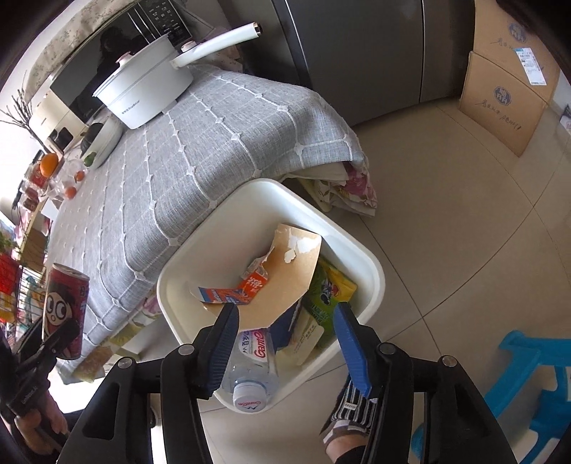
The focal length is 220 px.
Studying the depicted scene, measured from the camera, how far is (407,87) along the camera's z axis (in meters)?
0.467

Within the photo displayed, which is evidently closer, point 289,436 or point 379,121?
point 289,436

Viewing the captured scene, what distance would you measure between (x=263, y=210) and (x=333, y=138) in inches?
5.68

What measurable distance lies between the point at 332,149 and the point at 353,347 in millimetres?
261

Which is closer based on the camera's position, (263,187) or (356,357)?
(356,357)

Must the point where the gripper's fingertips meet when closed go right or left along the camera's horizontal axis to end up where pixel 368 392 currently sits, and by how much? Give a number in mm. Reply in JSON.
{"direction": "right", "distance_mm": 27}

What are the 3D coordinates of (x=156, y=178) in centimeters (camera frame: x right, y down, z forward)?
(-19.6, -10.9, 27.5)

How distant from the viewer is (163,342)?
526mm

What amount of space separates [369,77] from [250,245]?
52.7 cm

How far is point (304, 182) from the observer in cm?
35.6

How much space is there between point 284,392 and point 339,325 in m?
0.129

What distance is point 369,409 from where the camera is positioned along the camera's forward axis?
305 millimetres

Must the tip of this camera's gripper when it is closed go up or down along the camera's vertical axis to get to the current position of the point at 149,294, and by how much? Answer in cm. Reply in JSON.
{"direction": "down", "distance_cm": 2.8}

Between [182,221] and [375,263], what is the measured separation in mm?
223

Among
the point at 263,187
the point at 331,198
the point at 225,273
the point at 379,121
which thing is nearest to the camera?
the point at 263,187

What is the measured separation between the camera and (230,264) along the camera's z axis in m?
0.354

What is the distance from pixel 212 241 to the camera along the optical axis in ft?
0.970

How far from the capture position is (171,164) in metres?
0.274

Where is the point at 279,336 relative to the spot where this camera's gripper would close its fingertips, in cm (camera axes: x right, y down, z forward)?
(-1.3, 10.7, 22.0)

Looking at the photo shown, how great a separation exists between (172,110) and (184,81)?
0.303 feet

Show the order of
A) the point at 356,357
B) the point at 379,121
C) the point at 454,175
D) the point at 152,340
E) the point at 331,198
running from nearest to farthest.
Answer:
the point at 356,357
the point at 331,198
the point at 454,175
the point at 152,340
the point at 379,121

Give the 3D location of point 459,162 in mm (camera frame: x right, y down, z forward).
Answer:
(520, -266, 472)

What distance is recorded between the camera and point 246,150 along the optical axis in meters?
0.237

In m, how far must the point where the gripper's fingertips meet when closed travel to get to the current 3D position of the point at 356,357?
0.060

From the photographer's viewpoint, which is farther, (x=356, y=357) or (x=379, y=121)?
(x=379, y=121)

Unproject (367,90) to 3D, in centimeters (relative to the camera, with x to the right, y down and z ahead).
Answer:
(21.6, -43.3, 44.9)

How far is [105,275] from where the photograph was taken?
23.9 cm
